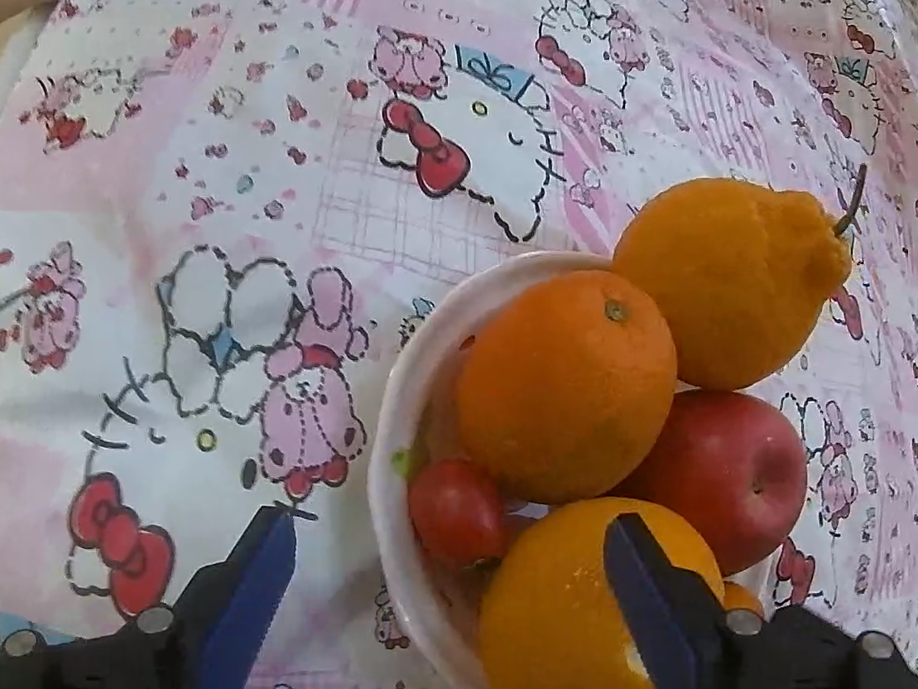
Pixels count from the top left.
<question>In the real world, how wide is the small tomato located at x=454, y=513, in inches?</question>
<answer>1.2</answer>
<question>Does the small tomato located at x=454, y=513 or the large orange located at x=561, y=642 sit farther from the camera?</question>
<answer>small tomato</answer>
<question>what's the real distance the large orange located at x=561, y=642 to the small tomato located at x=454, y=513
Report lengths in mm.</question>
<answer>52</answer>
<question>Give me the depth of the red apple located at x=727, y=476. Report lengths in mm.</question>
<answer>159</answer>
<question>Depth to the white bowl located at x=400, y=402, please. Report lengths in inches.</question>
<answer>6.6</answer>
